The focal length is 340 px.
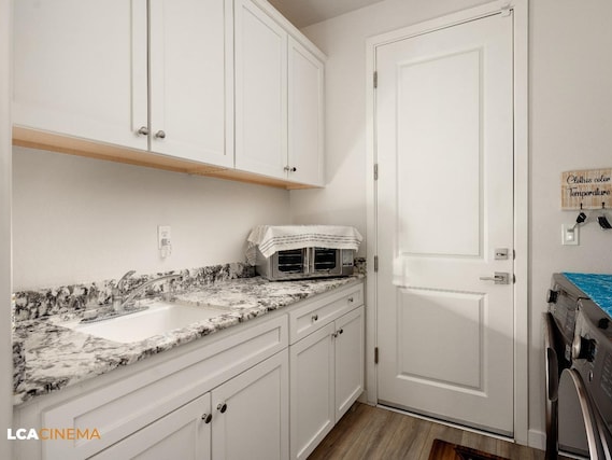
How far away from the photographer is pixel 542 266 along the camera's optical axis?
1725 mm

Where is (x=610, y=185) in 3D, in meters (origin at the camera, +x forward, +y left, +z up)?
(1.56, -1.44, 0.21)

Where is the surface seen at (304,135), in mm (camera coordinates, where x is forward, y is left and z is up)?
(2128, 4, 594)

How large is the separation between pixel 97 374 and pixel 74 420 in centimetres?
10

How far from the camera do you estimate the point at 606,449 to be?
51 centimetres

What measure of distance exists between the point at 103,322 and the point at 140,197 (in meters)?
0.56

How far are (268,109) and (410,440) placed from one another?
6.37ft

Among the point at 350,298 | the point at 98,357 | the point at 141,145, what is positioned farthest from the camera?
the point at 350,298

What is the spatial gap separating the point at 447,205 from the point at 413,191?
8.7 inches

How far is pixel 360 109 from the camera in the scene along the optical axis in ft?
7.36

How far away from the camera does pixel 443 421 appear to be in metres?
2.00

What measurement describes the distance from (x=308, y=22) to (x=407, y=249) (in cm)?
173

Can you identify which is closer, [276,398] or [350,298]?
[276,398]

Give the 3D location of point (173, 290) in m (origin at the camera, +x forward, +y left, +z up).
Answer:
(1.65, 0.63, -0.29)

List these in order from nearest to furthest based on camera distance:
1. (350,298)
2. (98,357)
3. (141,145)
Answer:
1. (98,357)
2. (141,145)
3. (350,298)

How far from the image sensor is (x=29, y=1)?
927 millimetres

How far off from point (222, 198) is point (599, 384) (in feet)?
5.74

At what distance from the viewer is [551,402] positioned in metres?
0.94

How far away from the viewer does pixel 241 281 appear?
75.7 inches

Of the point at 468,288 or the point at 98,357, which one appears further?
the point at 468,288

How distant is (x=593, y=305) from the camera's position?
896 mm

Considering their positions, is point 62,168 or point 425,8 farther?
point 425,8

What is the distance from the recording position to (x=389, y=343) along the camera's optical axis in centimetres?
216
